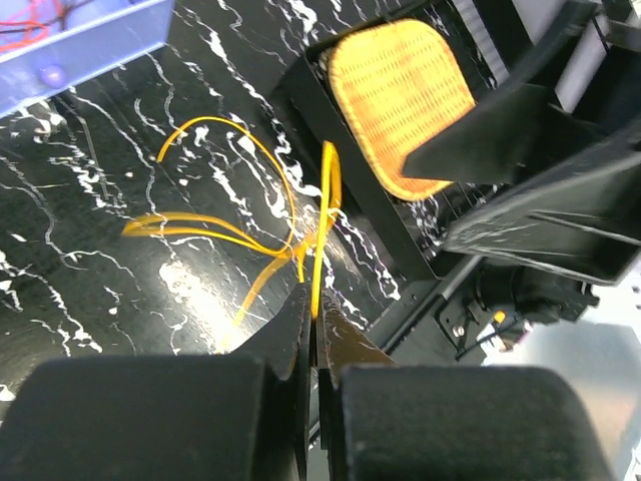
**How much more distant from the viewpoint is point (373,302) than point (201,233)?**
Approximately 8.4 centimeters

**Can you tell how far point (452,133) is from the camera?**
Approximately 21.5 centimeters

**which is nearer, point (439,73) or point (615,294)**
Point (439,73)

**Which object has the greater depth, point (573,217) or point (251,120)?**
Point (251,120)

